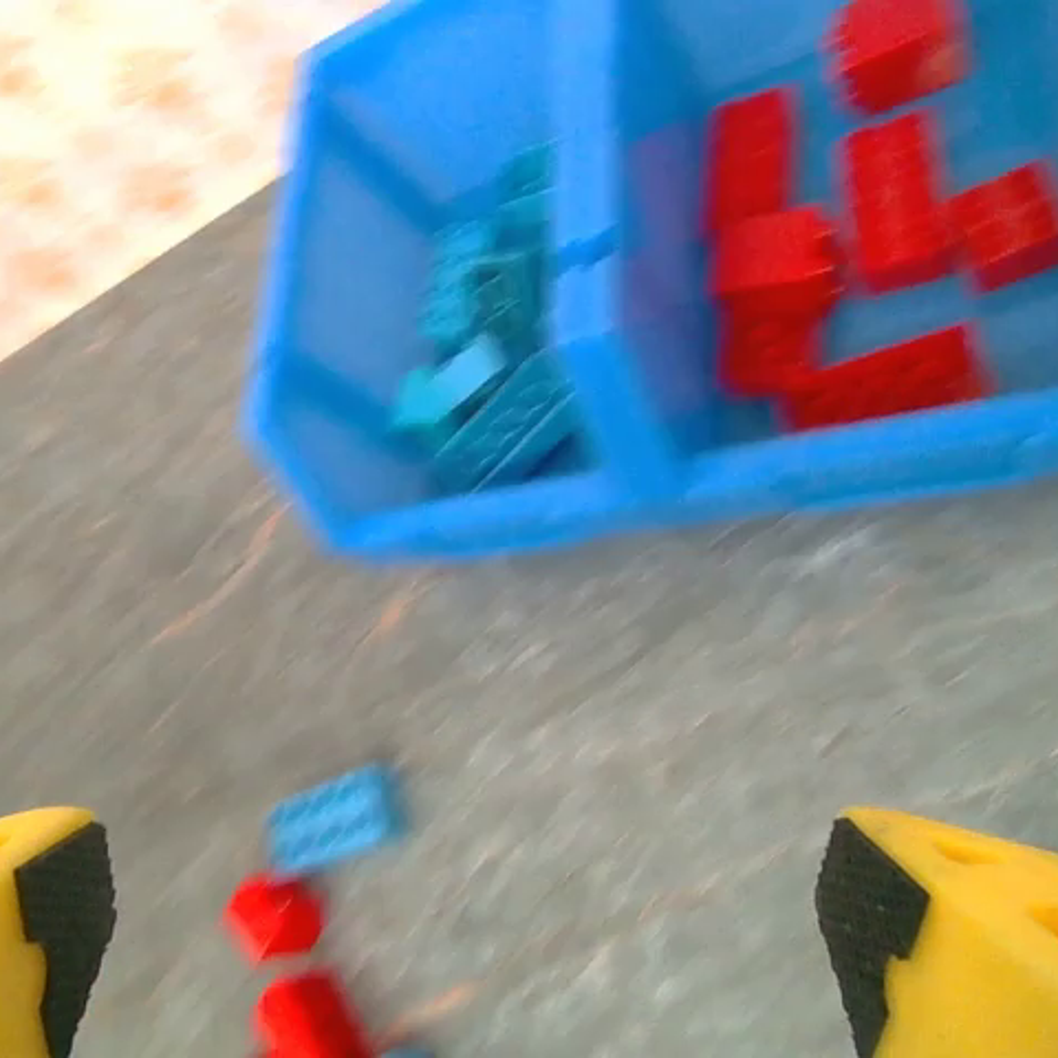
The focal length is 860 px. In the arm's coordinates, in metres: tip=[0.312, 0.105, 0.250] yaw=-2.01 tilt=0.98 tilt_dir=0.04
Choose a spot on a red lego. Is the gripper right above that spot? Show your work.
Red lego: pixel (1012, 221)
Where the gripper would land: (882, 857)
Gap right in the image ≈ 0.080 m
Gap up in the image ≈ 0.202 m
Image right, in the arm's axes = (cos(yaw), sin(yaw)) = (cos(-2.01), sin(-2.01)) = (-0.425, -0.905)
Image up, in the arm's axes = (-sin(yaw), cos(yaw)) = (0.905, -0.425)
Move = gap right × image right + gap up × image up = 0.080 × (-0.425, -0.905) + 0.202 × (0.905, -0.425) = (0.149, -0.158) m
New position = tip + move = (0.312, 0.105) + (0.149, -0.158) = (0.461, -0.053) m
Length of the move = √(0.149² + (-0.158)²) = 0.217 m
Lined up (within 0.02 m)? 0.217 ≥ 0.02, so no
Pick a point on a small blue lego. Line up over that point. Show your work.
Small blue lego: pixel (342, 816)
Where the gripper would land: (882, 857)
Gap right in the image ≈ -0.215 m
Gap up in the image ≈ 0.017 m
Image right, in the arm's axes = (cos(yaw), sin(yaw)) = (cos(-2.01), sin(-2.01)) = (-0.425, -0.905)
Image up, in the arm's axes = (-sin(yaw), cos(yaw)) = (0.905, -0.425)
Move = gap right × image right + gap up × image up = -0.215 × (-0.425, -0.905) + 0.017 × (0.905, -0.425) = (0.107, 0.187) m
New position = tip + move = (0.312, 0.105) + (0.107, 0.187) = (0.419, 0.292) m
Length of the move = √(0.107² + 0.187²) = 0.215 m
Lined up to begin with (within 0.02 m)? 0.215 ≥ 0.02, so no
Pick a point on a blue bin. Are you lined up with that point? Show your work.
Blue bin: pixel (430, 93)
Where the gripper would land: (882, 857)
Gap right in the image ≈ -0.133 m
Gap up in the image ≈ 0.350 m
Image right, in the arm's axes = (cos(yaw), sin(yaw)) = (cos(-2.01), sin(-2.01)) = (-0.425, -0.905)
Image up, in the arm's axes = (-sin(yaw), cos(yaw)) = (0.905, -0.425)
Move = gap right × image right + gap up × image up = -0.133 × (-0.425, -0.905) + 0.350 × (0.905, -0.425) = (0.373, -0.028) m
New position = tip + move = (0.312, 0.105) + (0.373, -0.028) = (0.685, 0.077) m
Length of the move = √(0.373² + (-0.028)²) = 0.374 m
Lined up (within 0.02 m)? 0.374 ≥ 0.02, so no
